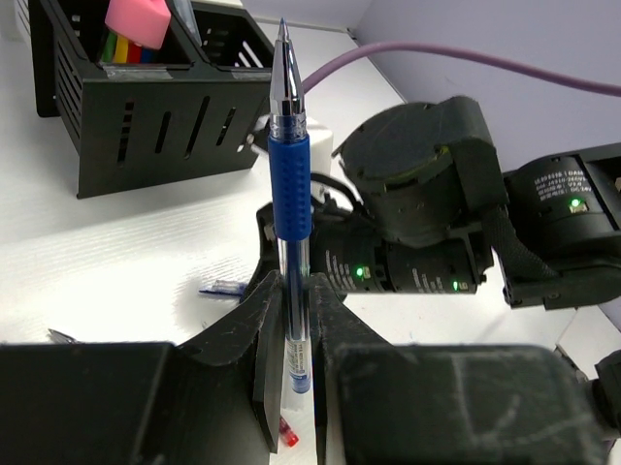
Tell me how far into the scene the spot at (317, 157) sits, measured from the camera. Use centimeters. No need to be exact. Return JSON. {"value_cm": 26}
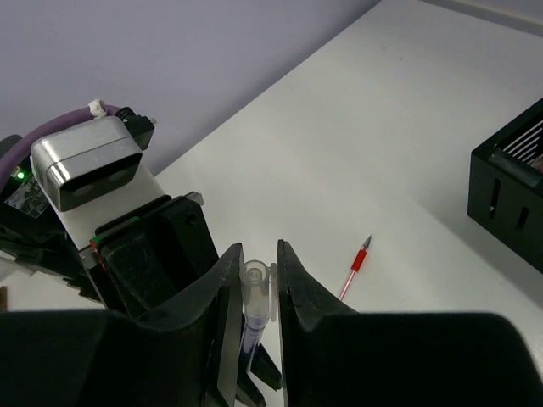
Tell me how far into the scene the spot at (99, 155) sits, measured from the camera. Use centimeters. No need to be exact. Return JSON. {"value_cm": 15}
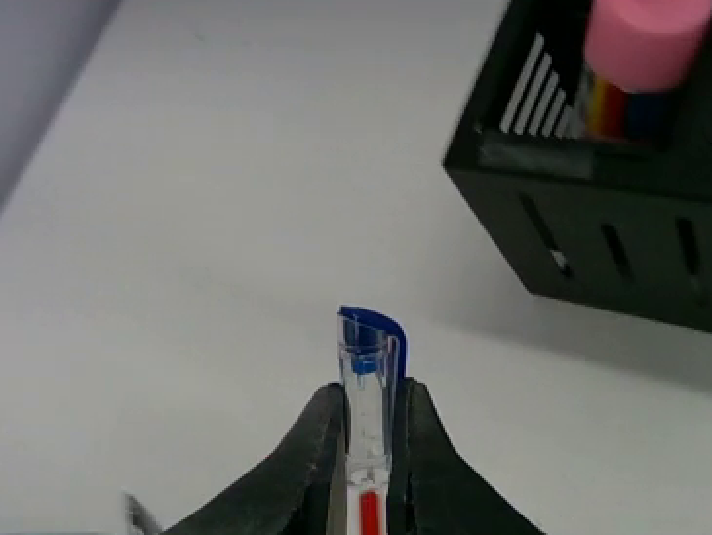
Tell me how far into the scene the spot at (43, 129) sits, measured from the camera. Use centimeters. No need to be exact. Return JSON. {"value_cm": 72}
